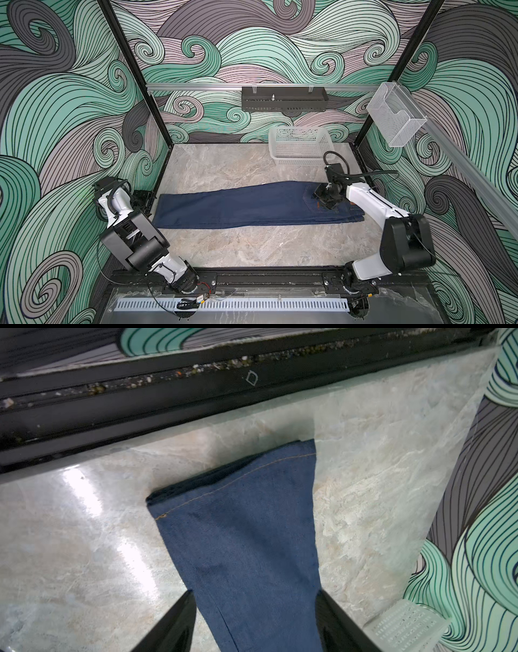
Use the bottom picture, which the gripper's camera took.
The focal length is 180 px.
Distance from the claw tips to the leg @ (246, 538) is estimated at 10 centimetres.
